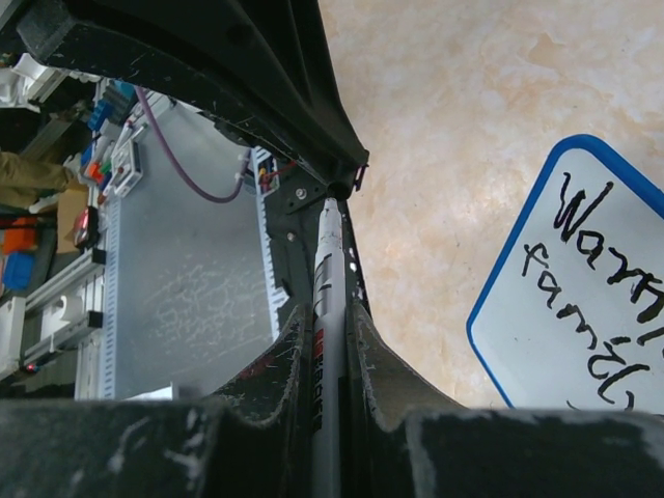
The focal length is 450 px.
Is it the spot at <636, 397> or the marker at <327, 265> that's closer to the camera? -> marker at <327, 265>
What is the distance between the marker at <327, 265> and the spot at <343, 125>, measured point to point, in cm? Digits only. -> 7.4
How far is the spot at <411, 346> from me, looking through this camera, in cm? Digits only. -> 41.9
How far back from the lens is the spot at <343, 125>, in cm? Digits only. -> 19.4
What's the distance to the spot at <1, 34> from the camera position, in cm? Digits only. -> 12.1
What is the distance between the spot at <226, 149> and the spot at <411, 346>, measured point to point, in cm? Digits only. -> 42.5
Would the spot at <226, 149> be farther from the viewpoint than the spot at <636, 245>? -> Yes.
